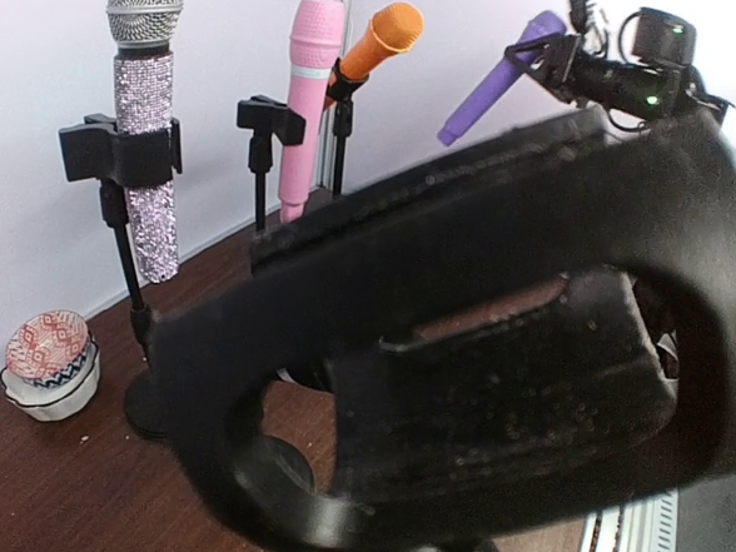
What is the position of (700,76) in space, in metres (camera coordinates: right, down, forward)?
(0.360, -0.224, 0.328)

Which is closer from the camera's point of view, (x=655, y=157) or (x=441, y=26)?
(x=655, y=157)

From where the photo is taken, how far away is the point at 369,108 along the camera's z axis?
910mm

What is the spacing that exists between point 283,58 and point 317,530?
842 millimetres

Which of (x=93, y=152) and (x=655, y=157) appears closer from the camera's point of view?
(x=655, y=157)

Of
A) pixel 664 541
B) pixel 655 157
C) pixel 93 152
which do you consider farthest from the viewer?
pixel 664 541

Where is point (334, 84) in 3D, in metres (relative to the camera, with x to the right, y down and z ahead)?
(-0.039, -0.218, 0.448)

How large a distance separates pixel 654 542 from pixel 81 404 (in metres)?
0.690

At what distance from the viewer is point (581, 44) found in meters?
0.389

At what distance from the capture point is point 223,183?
2.454ft

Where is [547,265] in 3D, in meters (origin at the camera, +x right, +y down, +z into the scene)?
(0.019, -0.001, 0.041)

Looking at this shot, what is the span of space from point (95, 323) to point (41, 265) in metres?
0.119

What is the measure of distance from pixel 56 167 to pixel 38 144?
44 millimetres

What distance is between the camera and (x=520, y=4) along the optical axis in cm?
64.6

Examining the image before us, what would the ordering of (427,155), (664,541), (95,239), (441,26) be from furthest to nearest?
(427,155), (441,26), (95,239), (664,541)

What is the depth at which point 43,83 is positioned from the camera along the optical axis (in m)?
0.378

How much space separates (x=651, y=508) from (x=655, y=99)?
472mm

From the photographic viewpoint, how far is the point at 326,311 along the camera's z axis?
0.047 meters

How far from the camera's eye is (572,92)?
41.1 centimetres

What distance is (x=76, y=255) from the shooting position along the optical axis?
0.521 m

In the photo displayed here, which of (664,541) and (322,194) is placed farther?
(322,194)

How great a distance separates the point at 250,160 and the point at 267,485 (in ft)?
1.284

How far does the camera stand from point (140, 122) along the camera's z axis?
239 millimetres
